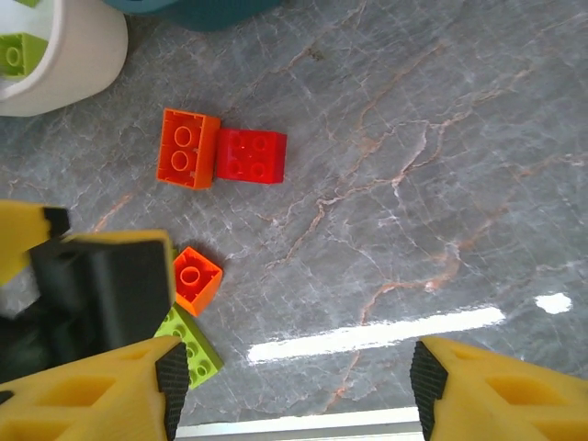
Question: If the left half of the photo were blacked out, could you still see the small green brick seen at (x=205, y=363)?
(A) no (B) yes
Answer: (A) no

Question: Would the small green brick seen at (x=205, y=363) have to move leftward in the picture to reach its centre?
(A) yes (B) no
Answer: (B) no

